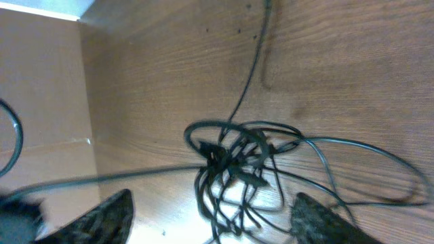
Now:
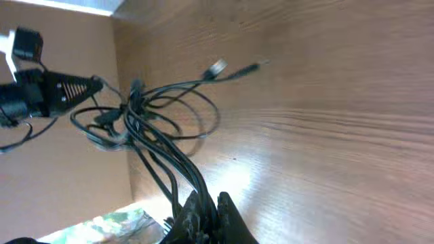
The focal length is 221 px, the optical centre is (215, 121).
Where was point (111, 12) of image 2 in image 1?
[78, 16]
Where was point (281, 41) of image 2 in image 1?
[316, 65]
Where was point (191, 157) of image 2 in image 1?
hidden
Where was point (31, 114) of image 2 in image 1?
moved
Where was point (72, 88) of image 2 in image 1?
moved
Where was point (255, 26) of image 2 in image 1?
[275, 41]
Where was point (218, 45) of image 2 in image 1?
[218, 63]
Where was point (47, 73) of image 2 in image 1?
moved
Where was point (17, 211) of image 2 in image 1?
out of view
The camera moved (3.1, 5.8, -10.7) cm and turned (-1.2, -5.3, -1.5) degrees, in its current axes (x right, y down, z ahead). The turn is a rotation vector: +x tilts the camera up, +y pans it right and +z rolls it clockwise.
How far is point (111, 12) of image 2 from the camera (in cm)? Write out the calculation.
In image 1: (78, 16)
Lens distortion: small
Corrected for the turn = (78, 16) rotated by (1.2, 5.3, 1.5) degrees = (106, 13)
Parallax in x = 106 - 111 = -5 px, too small to triangulate
Estimated depth ≈ 87.9 cm
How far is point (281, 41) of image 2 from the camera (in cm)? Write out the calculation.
In image 1: (316, 65)
Lens distortion: small
Corrected for the turn = (316, 65) rotated by (1.2, 5.3, 1.5) degrees = (344, 60)
Parallax in x = 344 - 281 = 63 px
Pixels from centre = 344 - 215 = 129 px
Depth = (focal length · move right - pixels from centre · move ahead) / parallax = (221 · 3.1 - 129 · (-10.7)) / 63 = (685.1 - (-1380.3)) / 63 = 2065.4 / 63 = 32.8 cm
